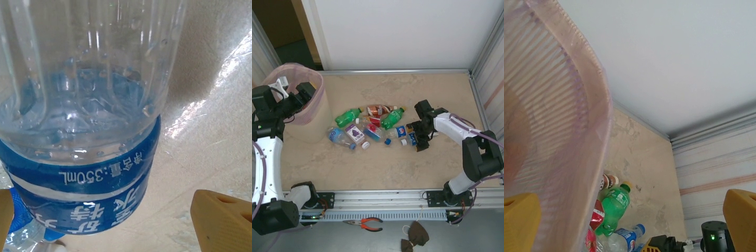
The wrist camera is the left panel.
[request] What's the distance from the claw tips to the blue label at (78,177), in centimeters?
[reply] roughly 3.4 centimeters
